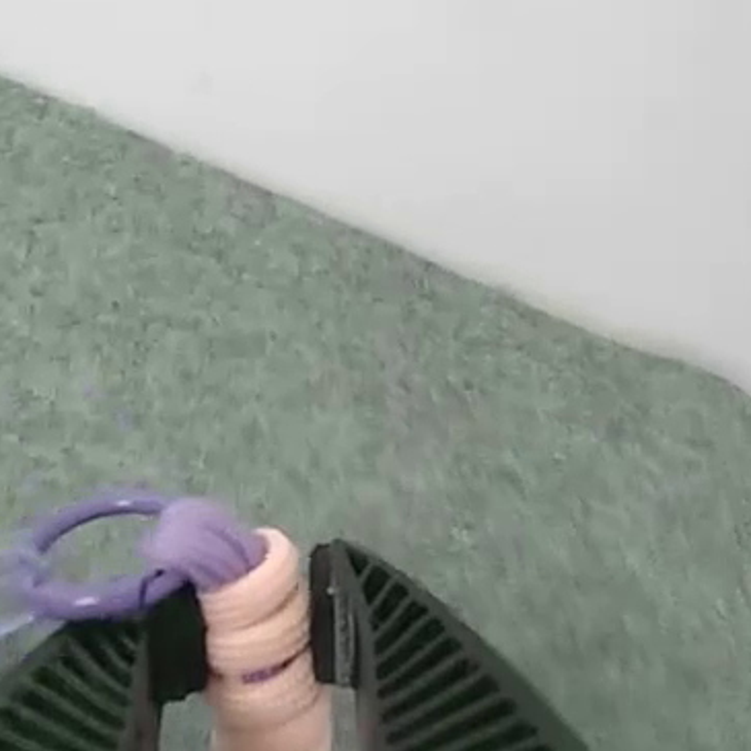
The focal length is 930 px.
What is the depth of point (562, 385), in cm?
40.7
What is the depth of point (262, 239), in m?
0.41
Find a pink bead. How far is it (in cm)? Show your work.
Pixel: (258, 651)
Edge pixels: (212, 712), (328, 700)
Size in the image = √((328 − 212)² + (712 − 700)²) = 117 px
True size ≈ 1.6 cm
Depth = focal length × true size ÷ size in the image = 930 × 1.6 ÷ 117 = 12.7 cm
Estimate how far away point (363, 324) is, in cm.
40.1
